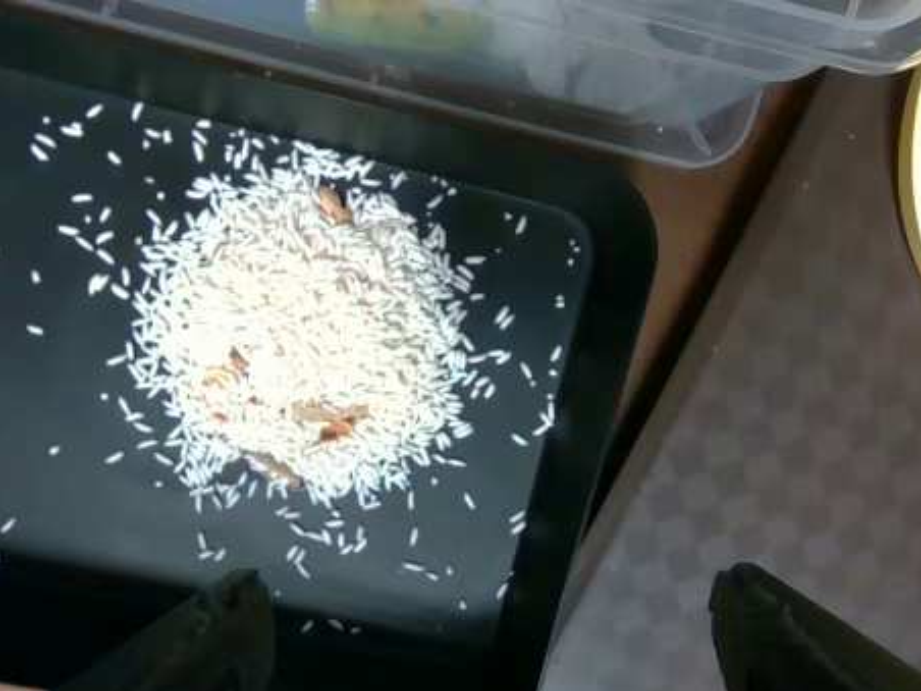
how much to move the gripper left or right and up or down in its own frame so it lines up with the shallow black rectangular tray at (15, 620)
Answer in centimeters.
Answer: left by 15.9 cm and down by 10.1 cm
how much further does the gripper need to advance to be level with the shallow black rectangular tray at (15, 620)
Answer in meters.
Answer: 0.089 m
